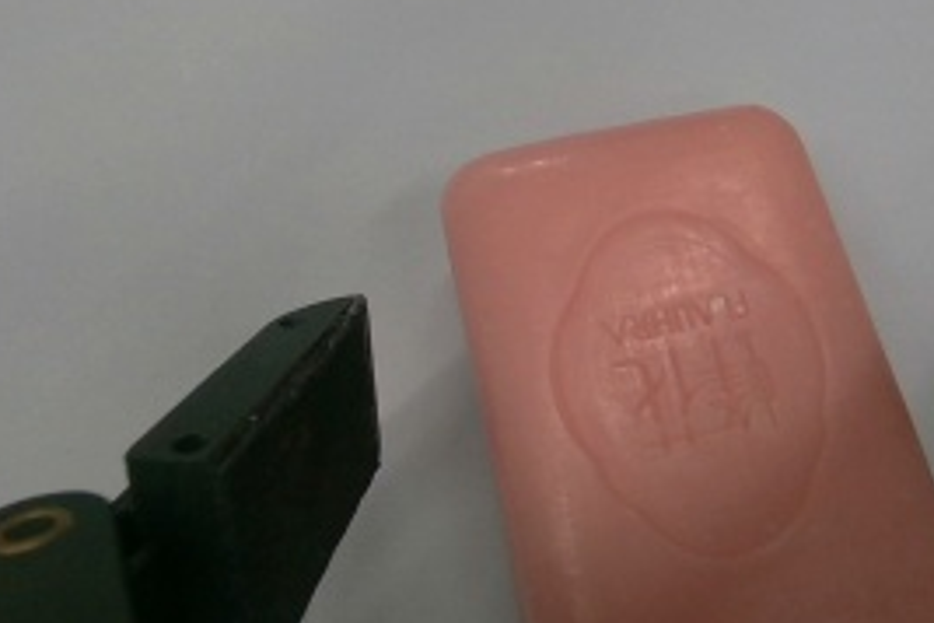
Q: Which side border of the image, right or left, has less space between it and the embossed oval stamp?
A: Right.
Q: Assuming grippers parked at each side edge of the image and the closer one picks things up, will the left gripper pick up the pink soap bar?
A: No.
